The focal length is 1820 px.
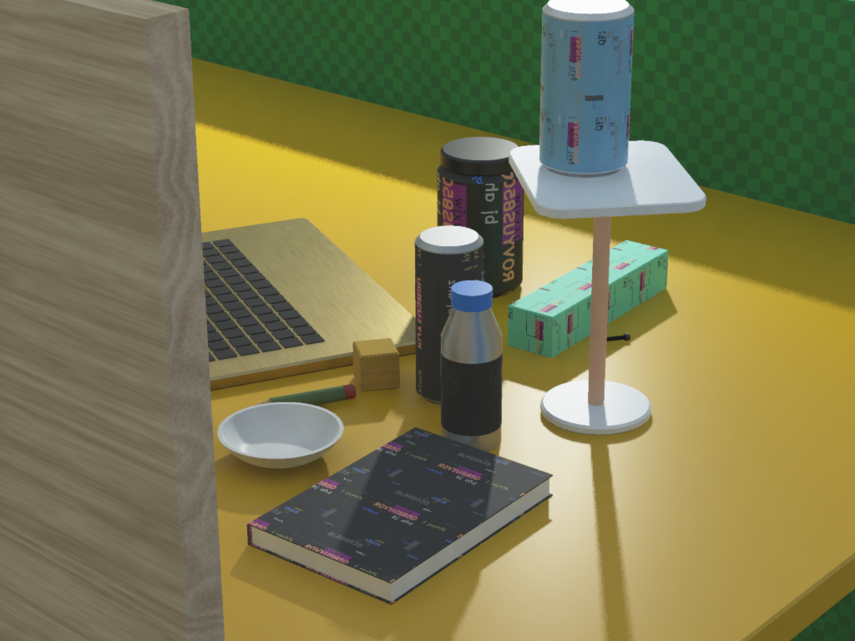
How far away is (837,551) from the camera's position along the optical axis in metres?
1.223

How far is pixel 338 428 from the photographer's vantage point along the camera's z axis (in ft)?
4.437

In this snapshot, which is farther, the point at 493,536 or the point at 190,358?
the point at 493,536

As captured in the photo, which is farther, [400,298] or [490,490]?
[400,298]

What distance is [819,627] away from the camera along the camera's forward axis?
78.19 inches

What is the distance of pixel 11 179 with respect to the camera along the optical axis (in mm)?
703

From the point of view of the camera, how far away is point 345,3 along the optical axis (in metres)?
2.181

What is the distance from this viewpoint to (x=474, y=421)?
1345 millimetres

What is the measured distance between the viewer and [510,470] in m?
1.296

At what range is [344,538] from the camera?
3.964ft

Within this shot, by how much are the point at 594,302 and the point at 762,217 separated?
50.0 centimetres

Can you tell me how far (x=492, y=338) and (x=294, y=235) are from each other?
46.7 centimetres

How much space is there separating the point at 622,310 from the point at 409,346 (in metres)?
0.203

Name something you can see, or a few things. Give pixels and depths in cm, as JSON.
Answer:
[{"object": "box", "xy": [569, 300], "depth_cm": 153.1}, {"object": "jar", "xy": [485, 204], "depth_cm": 159.1}]

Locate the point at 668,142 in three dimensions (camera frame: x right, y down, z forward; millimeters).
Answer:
(255, -189, 1925)

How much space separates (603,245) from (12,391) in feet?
2.251

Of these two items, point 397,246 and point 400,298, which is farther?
point 397,246

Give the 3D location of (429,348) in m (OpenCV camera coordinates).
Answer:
(0.002, 0.022, 1.413)
